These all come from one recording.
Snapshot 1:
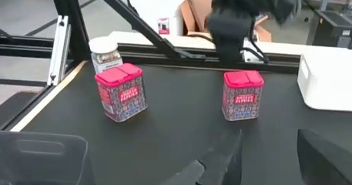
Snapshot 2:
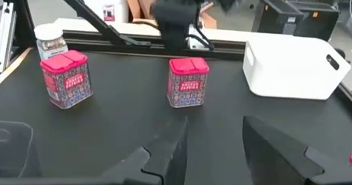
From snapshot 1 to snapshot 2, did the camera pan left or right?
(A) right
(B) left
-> A
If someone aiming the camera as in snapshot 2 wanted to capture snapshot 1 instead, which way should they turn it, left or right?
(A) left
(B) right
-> A
